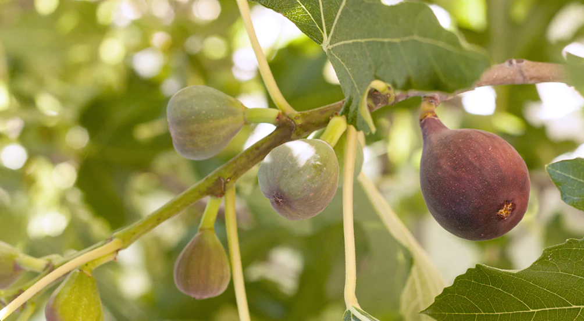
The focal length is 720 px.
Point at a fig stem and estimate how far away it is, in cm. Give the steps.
Location: (349, 221)
Opposite edges: (348, 307), (349, 125)
Size in pixels = √((349 - 348)² + (307 - 125)²) = 182 px
Actual size ≈ 7.5 cm
Depth = focal length · actual size / size in pixels = 720 · 7.5 / 182 = 29.7 cm
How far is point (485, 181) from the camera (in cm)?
26.3
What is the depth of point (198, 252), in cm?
31.0
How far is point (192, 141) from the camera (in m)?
0.296
